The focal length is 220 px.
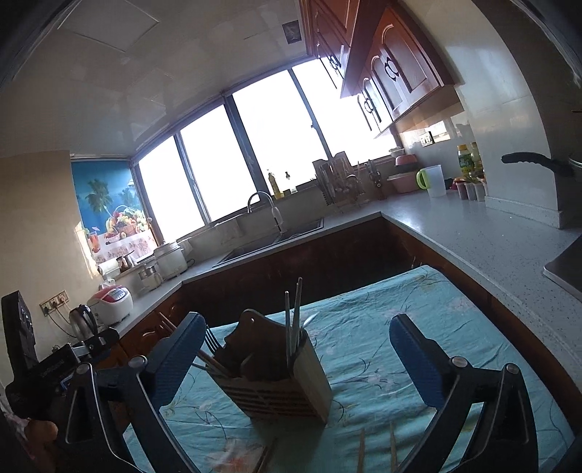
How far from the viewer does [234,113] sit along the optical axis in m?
1.787

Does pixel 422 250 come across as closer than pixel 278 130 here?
Yes

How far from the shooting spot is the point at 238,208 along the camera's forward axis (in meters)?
2.039

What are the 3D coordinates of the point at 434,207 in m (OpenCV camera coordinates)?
(0.609, -0.184, 0.843)

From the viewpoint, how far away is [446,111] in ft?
2.718

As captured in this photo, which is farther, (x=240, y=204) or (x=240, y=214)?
(x=240, y=204)

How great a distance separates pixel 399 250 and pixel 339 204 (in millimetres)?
688

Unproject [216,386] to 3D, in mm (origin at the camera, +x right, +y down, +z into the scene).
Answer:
(-175, 300, 405)

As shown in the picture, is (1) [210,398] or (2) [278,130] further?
(2) [278,130]

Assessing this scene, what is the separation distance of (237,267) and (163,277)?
871mm

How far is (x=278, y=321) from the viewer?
594 mm

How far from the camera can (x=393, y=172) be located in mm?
1500

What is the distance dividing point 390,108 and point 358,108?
66.2 cm

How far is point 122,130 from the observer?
1.411 m

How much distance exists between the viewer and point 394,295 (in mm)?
494

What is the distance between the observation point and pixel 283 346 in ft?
0.912

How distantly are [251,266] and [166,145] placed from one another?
176.9cm
